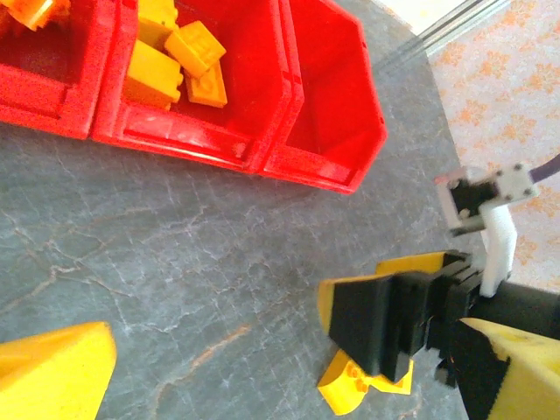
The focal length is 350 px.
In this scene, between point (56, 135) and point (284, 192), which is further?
point (284, 192)

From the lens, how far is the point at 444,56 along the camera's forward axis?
749 mm

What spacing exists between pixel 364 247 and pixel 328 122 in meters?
0.14

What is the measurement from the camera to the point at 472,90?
696 millimetres

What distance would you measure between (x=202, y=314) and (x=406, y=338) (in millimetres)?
134

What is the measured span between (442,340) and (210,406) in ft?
0.50

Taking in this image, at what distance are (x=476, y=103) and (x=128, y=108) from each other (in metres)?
0.71

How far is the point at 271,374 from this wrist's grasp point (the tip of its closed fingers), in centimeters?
19.1

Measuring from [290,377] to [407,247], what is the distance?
247mm

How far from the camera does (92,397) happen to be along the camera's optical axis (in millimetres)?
86

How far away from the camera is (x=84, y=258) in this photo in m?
0.20

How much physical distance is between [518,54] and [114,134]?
741 mm

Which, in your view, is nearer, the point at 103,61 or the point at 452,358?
the point at 452,358

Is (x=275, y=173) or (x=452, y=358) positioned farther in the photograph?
(x=275, y=173)

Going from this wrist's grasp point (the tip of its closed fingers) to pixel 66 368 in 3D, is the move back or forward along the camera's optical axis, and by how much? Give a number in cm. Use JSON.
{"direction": "back", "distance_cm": 1.8}

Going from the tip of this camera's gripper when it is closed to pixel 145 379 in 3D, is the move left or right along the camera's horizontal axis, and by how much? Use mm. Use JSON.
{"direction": "left", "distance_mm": 80}

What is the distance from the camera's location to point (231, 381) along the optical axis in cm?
24.0

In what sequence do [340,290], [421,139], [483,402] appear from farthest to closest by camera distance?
1. [421,139]
2. [340,290]
3. [483,402]

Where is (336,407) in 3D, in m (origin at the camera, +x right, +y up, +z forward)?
(0.051, -0.163, 0.284)

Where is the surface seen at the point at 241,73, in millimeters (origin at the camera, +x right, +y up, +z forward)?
(-29, 116, 291)

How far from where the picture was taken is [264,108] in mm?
258

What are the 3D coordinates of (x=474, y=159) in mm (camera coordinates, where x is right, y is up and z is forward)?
(394, 101, 677)

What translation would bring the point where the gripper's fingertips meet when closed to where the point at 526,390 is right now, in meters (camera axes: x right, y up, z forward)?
(0.047, 0.000, -0.028)

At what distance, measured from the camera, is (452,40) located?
0.74 metres

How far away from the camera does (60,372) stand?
0.07 m

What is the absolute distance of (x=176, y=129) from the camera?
0.729 feet

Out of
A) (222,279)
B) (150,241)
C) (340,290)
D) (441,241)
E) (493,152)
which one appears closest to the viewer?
(340,290)
